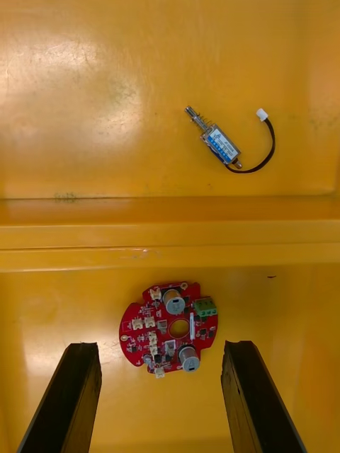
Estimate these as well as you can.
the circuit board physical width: 90 millimeters
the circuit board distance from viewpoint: 246 millimeters
